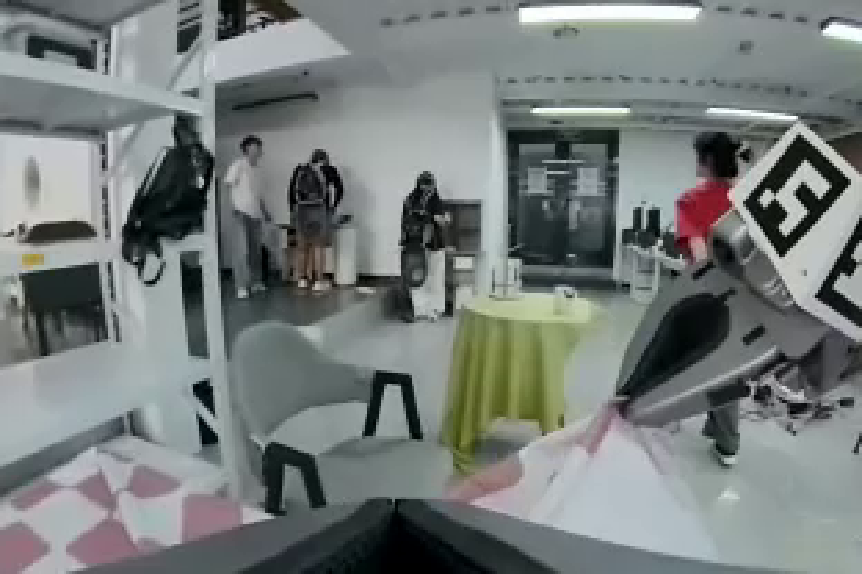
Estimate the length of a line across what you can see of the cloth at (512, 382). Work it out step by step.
True size ≈ 44.1 cm
Edge pixels: (452, 371), (560, 392)
Size in pixels = sqrt((560 - 452)^2 + (392 - 371)^2) = 110 px
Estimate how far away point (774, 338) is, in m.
0.18
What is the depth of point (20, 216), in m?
3.33
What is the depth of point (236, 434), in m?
2.03
